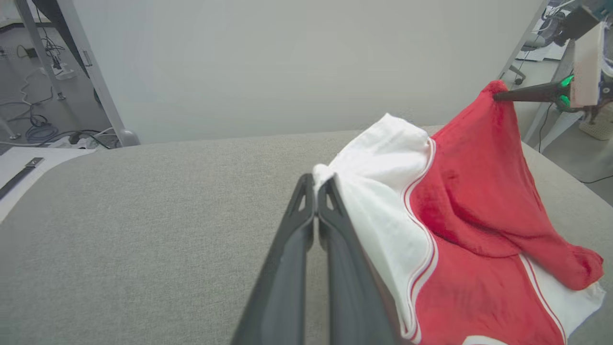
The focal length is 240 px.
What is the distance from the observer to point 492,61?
0.740 metres

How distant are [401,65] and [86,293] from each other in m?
0.809

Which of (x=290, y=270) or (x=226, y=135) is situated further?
(x=226, y=135)

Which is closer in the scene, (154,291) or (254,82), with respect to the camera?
(154,291)

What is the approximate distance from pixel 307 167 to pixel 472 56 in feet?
2.272

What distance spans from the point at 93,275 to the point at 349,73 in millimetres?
676

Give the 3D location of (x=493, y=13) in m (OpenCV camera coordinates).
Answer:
(0.531, -0.429, 0.632)

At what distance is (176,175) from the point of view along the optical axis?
37.2 cm

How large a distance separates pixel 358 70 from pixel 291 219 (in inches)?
26.55

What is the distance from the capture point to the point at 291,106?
699mm

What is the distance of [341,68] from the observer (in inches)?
25.76

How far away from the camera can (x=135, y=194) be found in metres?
0.337

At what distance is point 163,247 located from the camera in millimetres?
280

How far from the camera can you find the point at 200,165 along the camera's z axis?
0.393 meters

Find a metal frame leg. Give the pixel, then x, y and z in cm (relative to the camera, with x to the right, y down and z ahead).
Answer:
(101, 90), at (-50.6, -18.3, 55.9)

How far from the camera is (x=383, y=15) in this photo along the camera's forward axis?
58.2 centimetres

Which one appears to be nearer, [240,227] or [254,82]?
[240,227]

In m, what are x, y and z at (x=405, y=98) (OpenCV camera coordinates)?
(0.330, -0.218, 0.770)
